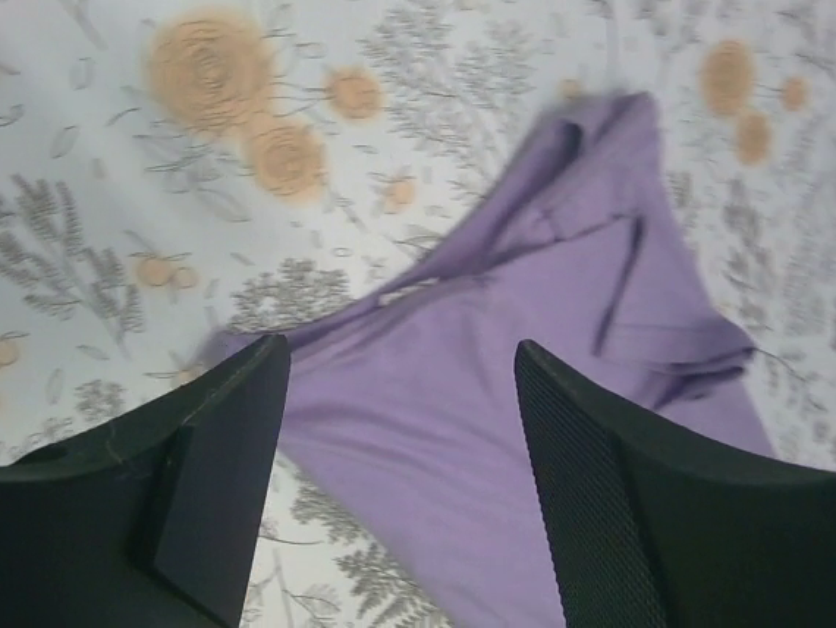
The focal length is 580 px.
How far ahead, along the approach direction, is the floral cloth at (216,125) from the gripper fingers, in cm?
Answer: 10.4 centimeters
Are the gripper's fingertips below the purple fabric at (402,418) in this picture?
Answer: No
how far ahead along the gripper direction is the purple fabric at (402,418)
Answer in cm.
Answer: 4.4 centimeters
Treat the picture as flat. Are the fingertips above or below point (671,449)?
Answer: Above
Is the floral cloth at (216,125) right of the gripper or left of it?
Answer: Left
